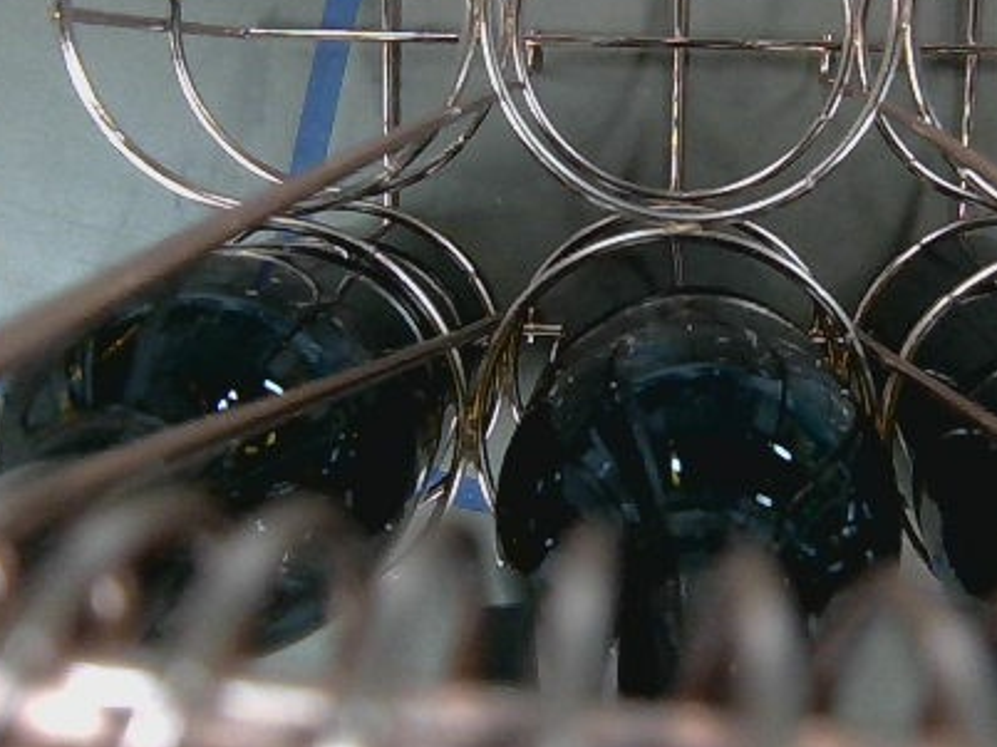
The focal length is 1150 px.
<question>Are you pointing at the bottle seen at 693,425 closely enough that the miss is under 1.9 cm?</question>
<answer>no</answer>
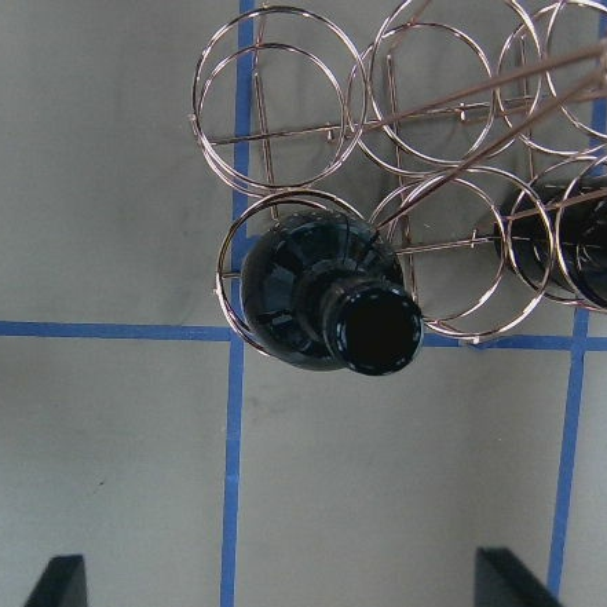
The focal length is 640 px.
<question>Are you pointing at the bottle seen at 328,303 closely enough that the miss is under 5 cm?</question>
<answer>no</answer>
